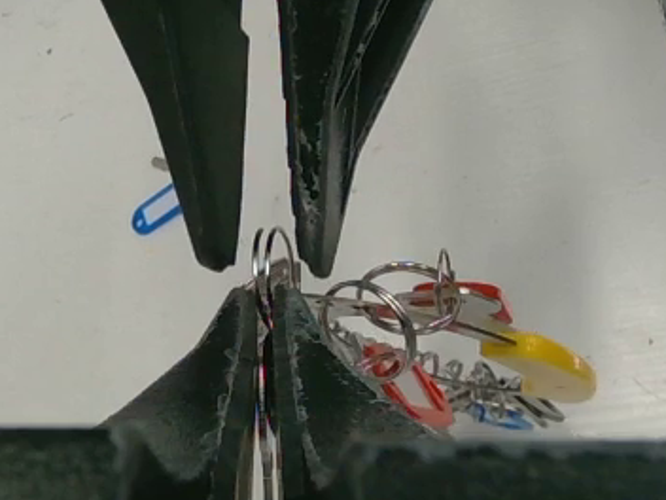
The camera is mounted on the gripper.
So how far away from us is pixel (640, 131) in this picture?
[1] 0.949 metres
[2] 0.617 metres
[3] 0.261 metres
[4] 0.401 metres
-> [4] 0.401 metres
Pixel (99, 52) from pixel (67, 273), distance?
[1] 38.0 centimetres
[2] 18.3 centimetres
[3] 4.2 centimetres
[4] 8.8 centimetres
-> [2] 18.3 centimetres
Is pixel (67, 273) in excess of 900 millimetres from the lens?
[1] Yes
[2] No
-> [2] No
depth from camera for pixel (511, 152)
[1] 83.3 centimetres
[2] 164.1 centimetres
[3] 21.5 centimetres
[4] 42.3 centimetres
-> [4] 42.3 centimetres
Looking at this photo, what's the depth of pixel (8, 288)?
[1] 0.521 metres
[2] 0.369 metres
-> [1] 0.521 metres
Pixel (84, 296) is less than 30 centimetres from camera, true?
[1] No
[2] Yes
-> [1] No
